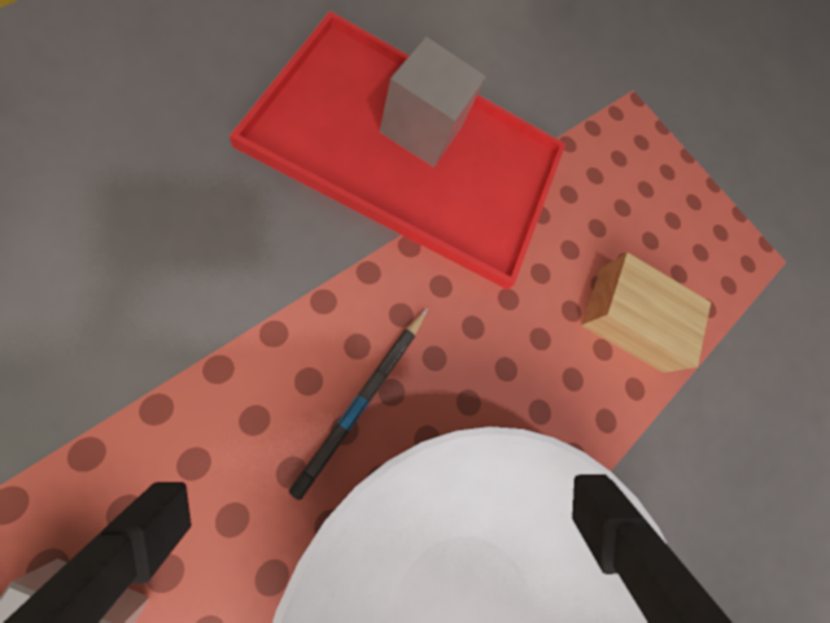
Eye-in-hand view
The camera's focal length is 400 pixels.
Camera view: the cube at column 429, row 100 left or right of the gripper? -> Right, judging by the image.
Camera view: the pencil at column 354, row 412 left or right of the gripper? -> Left, judging by the image.
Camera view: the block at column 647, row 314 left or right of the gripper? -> Right, judging by the image.
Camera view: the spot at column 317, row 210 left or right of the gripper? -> Left, judging by the image.
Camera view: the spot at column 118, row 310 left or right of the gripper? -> Left, judging by the image.
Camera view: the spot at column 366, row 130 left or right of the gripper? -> Left, judging by the image.
